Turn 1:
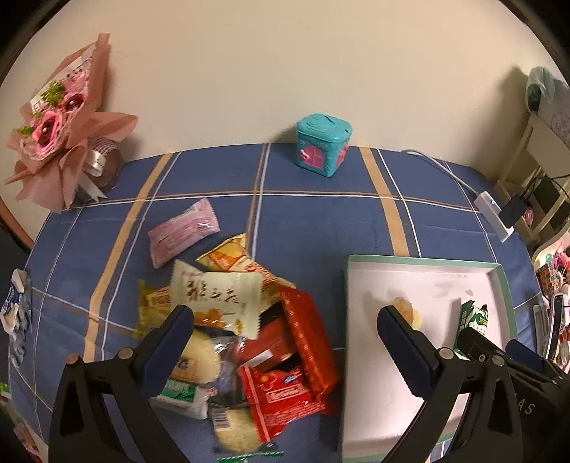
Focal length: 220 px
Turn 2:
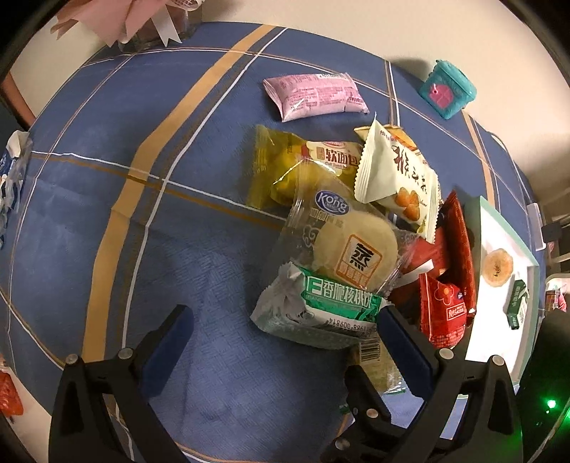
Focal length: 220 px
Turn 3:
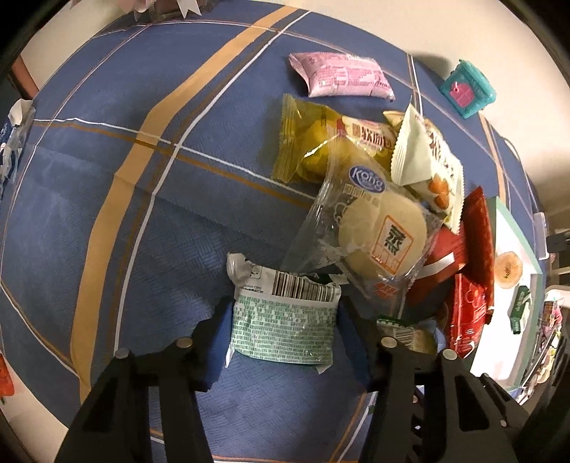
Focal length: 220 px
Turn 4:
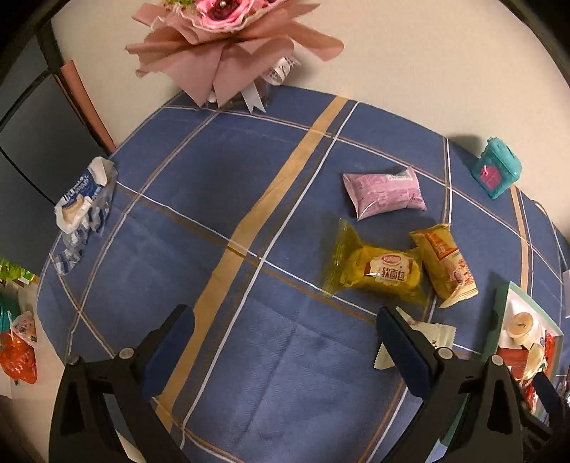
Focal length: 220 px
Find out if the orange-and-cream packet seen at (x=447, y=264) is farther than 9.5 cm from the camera Yes.
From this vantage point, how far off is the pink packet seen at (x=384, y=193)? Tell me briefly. Looks like 23.0 cm.
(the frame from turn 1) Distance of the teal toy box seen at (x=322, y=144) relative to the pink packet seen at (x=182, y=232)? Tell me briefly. 24.3 cm
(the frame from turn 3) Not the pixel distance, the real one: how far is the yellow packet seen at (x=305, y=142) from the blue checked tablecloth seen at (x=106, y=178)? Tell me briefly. Just about 15.5 cm.
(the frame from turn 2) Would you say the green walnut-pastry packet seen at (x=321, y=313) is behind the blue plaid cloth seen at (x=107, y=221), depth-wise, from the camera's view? No.
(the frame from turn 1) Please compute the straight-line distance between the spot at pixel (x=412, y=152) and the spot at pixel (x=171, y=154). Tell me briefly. Approximately 56.5 cm.
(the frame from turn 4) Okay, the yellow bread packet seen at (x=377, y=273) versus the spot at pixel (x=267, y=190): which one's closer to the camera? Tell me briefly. That's the yellow bread packet seen at (x=377, y=273).
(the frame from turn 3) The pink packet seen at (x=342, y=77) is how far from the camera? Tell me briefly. Depth: 15.0 cm.
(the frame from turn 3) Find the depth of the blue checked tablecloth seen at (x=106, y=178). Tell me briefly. Approximately 12.7 cm.
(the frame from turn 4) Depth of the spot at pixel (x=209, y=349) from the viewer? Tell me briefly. Close to 20.1 cm.
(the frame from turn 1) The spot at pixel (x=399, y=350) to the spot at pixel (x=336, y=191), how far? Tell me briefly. 29.9 cm
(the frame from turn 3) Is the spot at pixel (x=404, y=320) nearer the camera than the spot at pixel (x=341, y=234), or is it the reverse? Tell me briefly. Going with the spot at pixel (x=341, y=234).
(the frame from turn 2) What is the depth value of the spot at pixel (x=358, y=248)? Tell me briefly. Roughly 12.3 cm from the viewpoint.
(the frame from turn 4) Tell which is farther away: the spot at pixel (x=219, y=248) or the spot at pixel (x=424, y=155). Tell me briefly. Probably the spot at pixel (x=424, y=155).
